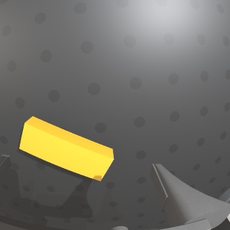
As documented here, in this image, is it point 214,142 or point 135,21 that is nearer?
point 135,21

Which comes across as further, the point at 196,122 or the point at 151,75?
the point at 196,122

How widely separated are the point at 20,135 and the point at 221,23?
0.866ft

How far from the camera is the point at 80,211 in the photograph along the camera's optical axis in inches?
7.66

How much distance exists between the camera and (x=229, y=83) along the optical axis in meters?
0.152

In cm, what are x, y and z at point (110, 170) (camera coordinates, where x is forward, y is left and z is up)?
(17.3, 0.4, -6.5)

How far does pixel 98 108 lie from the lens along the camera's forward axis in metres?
0.149

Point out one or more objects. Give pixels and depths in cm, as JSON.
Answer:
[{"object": "block", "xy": [66, 149], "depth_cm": 13.8}]

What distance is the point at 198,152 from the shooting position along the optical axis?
17.7 cm

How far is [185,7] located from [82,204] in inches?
10.65

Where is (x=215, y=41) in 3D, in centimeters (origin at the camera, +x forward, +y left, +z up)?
(13.6, -11.4, 8.0)

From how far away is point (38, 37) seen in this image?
0.121 meters

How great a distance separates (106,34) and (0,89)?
4.85 inches

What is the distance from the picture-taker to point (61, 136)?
5.42 inches

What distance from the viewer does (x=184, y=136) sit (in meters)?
0.167

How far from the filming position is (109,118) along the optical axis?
0.153 m

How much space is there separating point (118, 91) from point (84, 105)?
3.5 centimetres
